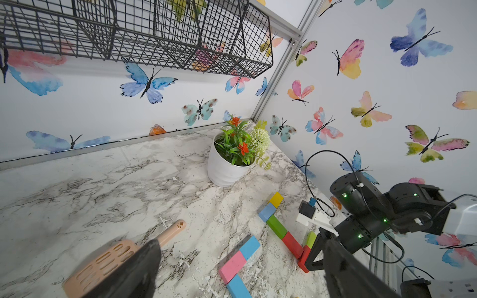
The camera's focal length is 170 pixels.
Operator: Which way is the tan slotted scoop, left or right of the gripper jaws?
Robot: left
Operator: Relative to the gripper, how far over to the left or right is the lime-green block at x=274, y=224 in inches? Digits only. Positive means left.
Robot: -3.8
Operator: The paler blue block at x=250, y=246 — left of the gripper or not? Return a boolean.
Robot: false
